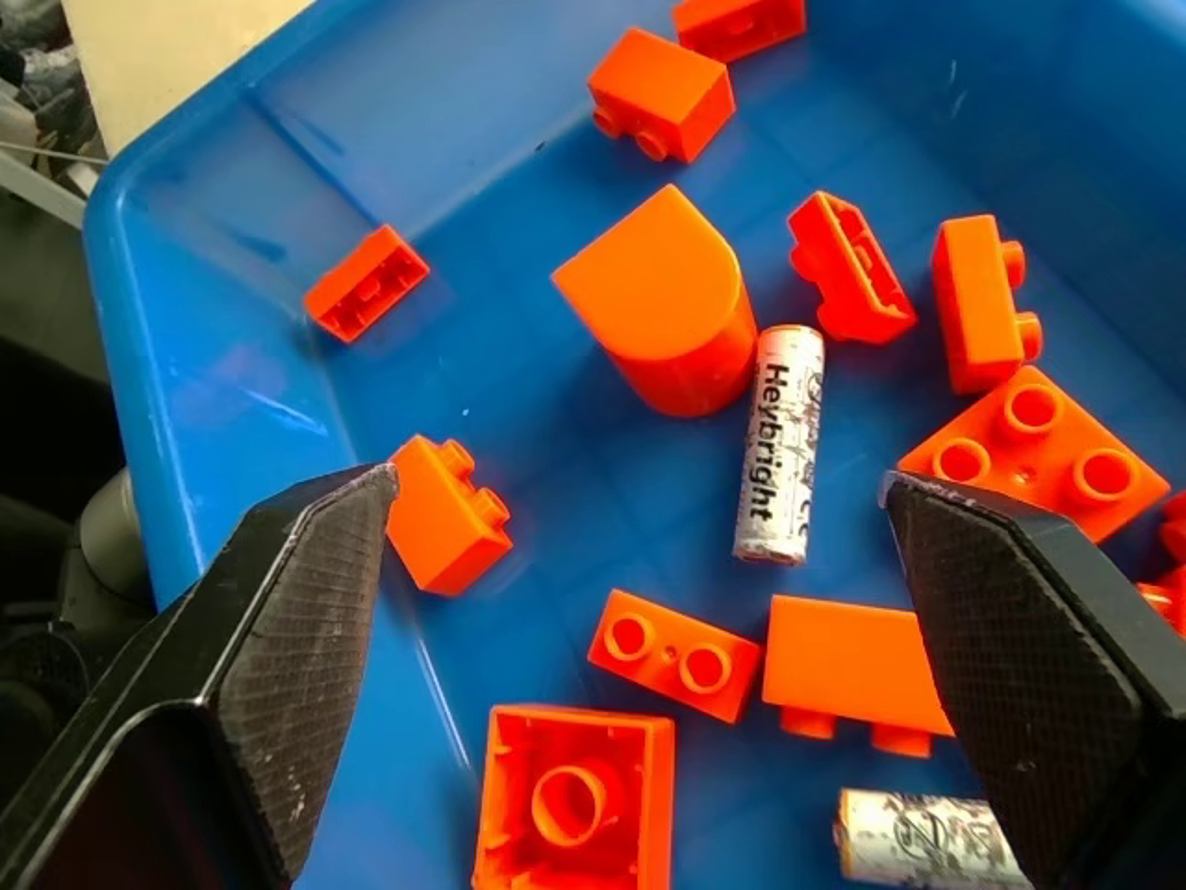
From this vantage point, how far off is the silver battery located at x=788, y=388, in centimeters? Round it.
14 cm

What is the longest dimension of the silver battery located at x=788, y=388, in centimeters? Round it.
5 cm

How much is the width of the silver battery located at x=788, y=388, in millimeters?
13 mm

